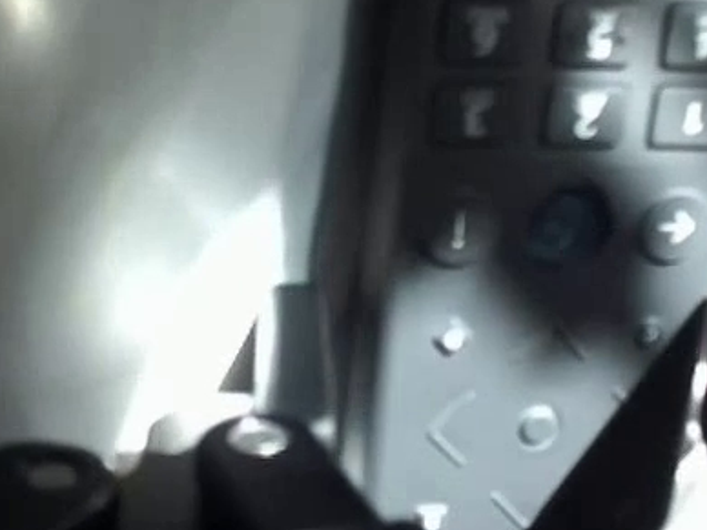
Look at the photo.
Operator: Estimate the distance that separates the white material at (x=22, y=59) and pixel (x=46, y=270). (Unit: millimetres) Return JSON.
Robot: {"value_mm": 23}
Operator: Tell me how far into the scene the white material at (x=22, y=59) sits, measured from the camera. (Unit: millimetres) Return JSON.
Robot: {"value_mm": 132}
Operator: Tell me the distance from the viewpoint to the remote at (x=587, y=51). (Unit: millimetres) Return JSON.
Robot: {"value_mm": 152}
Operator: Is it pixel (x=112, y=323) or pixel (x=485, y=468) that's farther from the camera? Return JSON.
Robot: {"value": "pixel (x=485, y=468)"}
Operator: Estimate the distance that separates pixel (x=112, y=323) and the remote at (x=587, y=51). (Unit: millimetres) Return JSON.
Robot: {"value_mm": 61}
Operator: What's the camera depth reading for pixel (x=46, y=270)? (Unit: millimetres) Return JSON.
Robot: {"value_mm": 140}
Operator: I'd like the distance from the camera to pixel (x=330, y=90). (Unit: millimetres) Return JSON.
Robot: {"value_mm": 154}
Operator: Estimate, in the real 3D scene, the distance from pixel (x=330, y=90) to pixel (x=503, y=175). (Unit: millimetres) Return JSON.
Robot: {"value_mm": 22}
